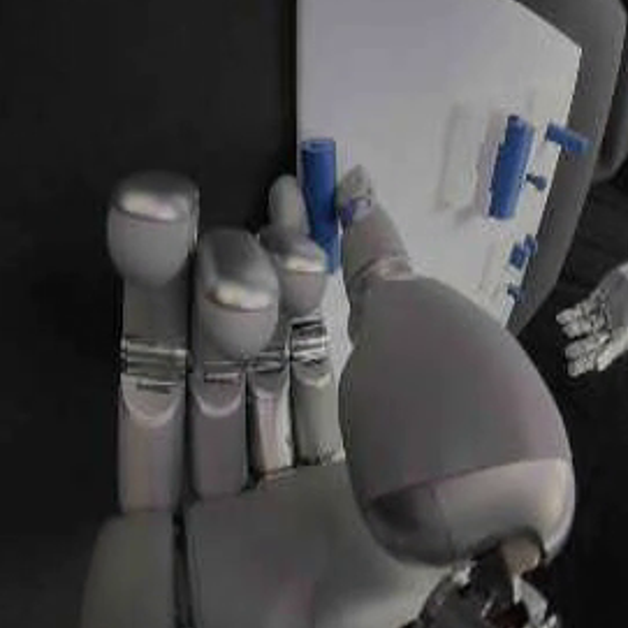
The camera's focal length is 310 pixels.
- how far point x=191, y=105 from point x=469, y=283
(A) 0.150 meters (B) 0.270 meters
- B
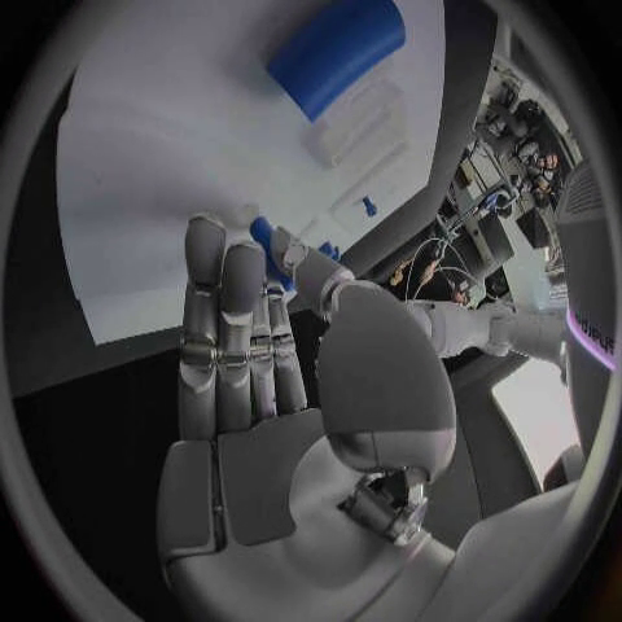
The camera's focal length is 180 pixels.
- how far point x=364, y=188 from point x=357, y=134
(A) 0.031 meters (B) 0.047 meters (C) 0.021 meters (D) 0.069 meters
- D
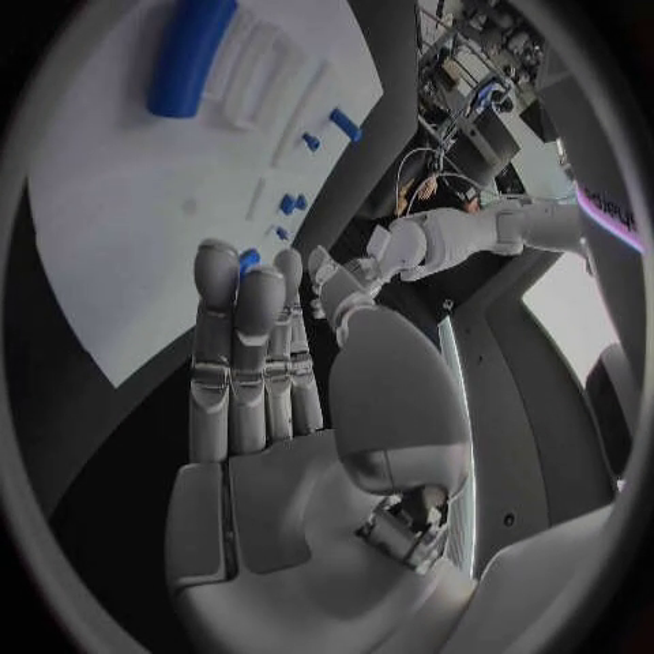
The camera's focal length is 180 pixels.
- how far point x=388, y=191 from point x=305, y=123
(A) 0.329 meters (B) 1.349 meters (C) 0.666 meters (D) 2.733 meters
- B
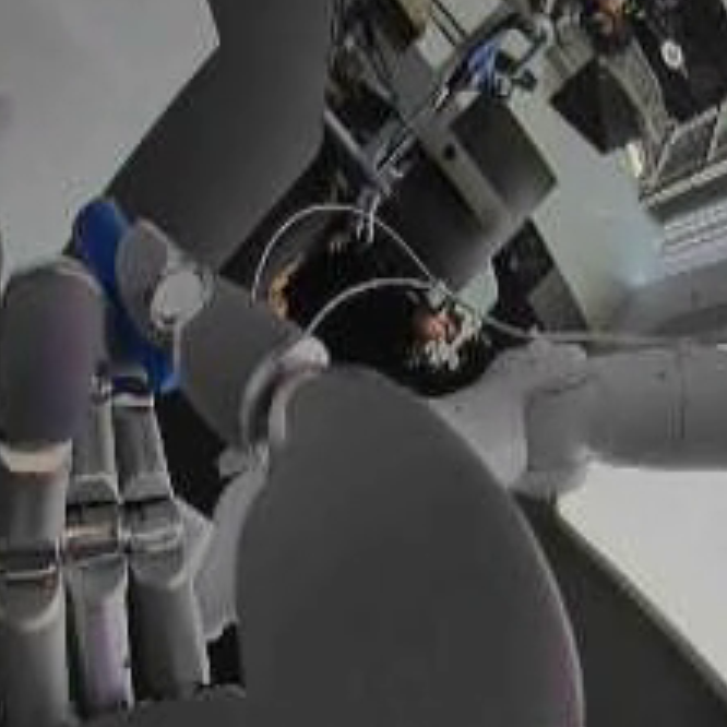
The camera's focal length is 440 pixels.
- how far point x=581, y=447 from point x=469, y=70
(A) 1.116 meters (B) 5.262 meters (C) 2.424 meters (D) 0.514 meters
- A
